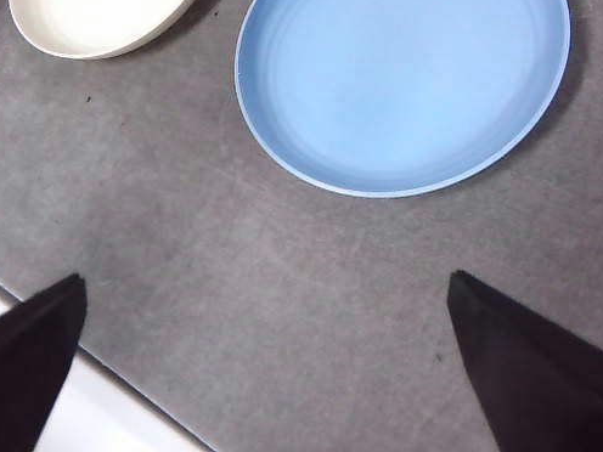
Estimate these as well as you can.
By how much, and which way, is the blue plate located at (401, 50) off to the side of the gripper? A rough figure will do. 9 cm right
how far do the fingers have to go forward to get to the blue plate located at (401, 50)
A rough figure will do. 25 cm
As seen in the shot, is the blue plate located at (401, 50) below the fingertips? no
